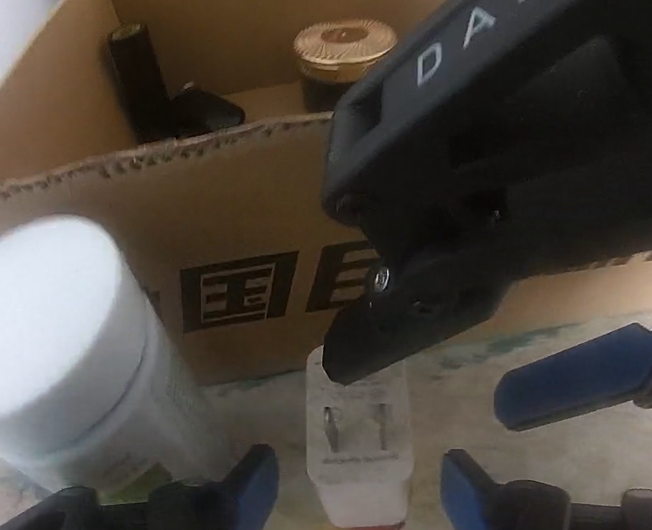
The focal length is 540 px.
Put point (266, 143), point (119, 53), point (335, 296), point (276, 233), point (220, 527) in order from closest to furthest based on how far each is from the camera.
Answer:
1. point (220, 527)
2. point (266, 143)
3. point (276, 233)
4. point (335, 296)
5. point (119, 53)

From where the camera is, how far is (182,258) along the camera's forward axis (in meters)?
0.153

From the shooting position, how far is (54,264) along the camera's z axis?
0.112 meters

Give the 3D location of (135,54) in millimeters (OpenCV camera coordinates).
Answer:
(-99, -112, 254)

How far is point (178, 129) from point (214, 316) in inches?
6.48

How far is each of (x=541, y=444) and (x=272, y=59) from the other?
0.875ft

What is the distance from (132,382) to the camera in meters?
0.109

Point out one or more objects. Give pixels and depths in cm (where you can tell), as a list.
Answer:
- white-capped bottle (54,349): 9.7 cm
- white plug adapter (359,446)
- cardboard box (240,284): 16.6 cm

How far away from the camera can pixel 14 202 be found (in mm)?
124

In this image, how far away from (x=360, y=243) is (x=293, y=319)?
0.040 meters

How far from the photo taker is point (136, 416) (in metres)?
0.109

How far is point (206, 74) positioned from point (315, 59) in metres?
0.083

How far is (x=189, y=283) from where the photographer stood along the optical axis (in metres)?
0.162

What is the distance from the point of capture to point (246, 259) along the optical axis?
0.517ft

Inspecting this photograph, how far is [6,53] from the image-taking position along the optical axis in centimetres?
92.6

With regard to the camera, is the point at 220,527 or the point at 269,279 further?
the point at 269,279

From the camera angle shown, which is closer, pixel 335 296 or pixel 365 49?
pixel 335 296

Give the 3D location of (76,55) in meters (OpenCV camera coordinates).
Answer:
(-0.114, -0.099, 0.216)
